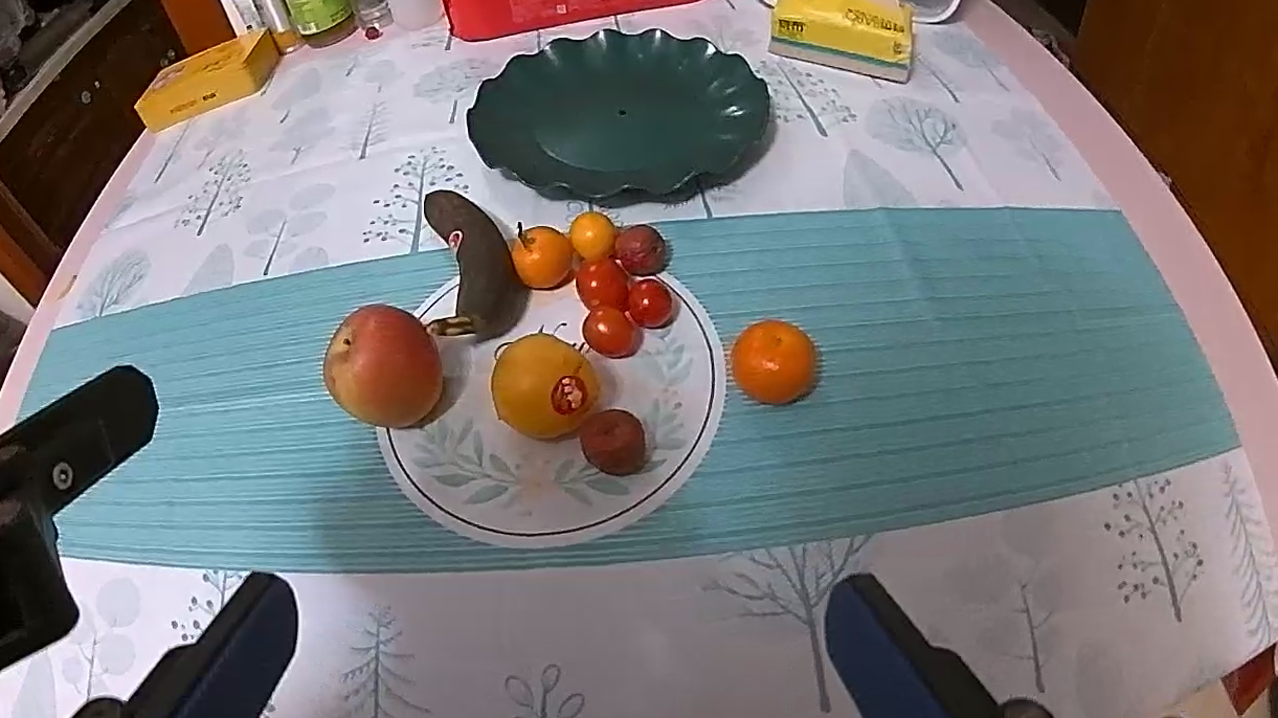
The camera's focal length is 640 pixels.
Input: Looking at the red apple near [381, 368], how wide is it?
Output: 6.7 centimeters
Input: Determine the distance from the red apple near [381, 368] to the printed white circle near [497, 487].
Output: 8.8 centimeters
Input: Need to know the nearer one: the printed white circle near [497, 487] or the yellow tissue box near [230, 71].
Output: the printed white circle
